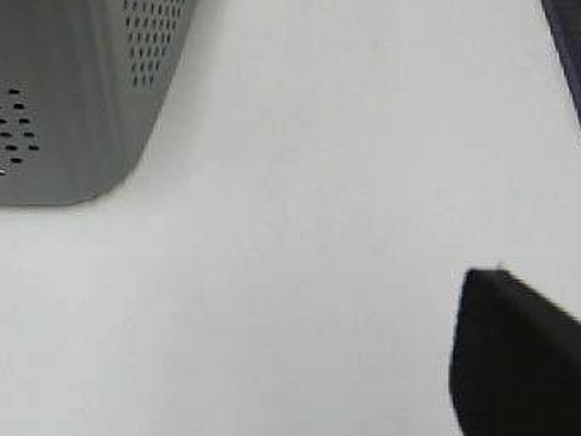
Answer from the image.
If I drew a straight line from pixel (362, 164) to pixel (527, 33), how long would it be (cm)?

14.3

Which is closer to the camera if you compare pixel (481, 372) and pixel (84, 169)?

pixel (481, 372)

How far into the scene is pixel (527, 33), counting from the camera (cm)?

50.6

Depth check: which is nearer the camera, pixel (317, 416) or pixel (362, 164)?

pixel (317, 416)

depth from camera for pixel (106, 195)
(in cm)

43.0

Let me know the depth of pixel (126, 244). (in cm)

41.6

